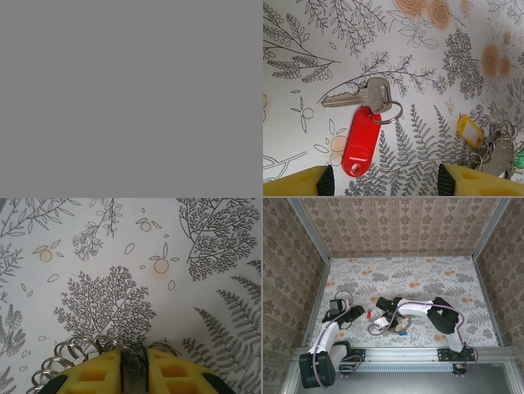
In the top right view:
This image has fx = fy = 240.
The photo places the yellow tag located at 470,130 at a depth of 26 cm.
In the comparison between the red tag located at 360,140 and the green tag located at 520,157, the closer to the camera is the red tag.
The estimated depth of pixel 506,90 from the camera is 32 cm.
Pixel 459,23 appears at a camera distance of 23 cm.
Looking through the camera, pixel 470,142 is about 26 cm away.
